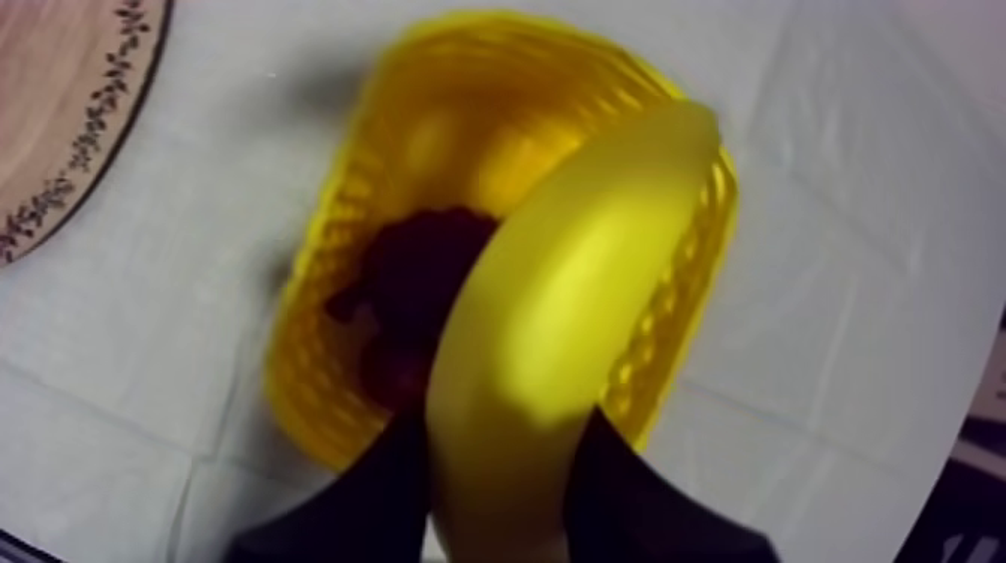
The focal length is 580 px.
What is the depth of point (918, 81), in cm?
40.1
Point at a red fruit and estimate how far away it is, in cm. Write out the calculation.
Position in the image: (395, 372)
Edge pixels: (386, 406), (401, 340)
Apparent size = sqrt((401 - 386)**2 + (406 - 340)**2) = 68 px
Actual size ~ 3.5 cm
Depth = focal length * actual size / apparent size = 580 * 3.5 / 68 = 29.9 cm
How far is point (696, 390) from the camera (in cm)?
38.5
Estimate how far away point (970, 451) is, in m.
0.533
